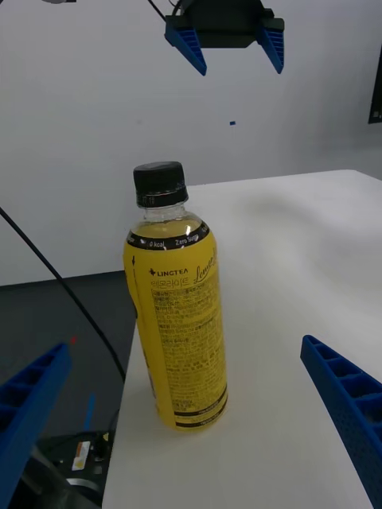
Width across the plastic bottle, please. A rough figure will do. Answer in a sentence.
Side to side, the width of the plastic bottle is about 6 cm.
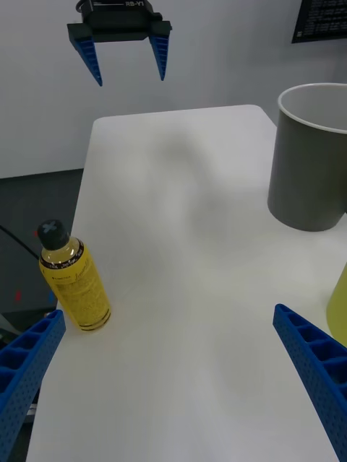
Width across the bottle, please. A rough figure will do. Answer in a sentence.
Side to side, the width of the bottle is about 6 cm.
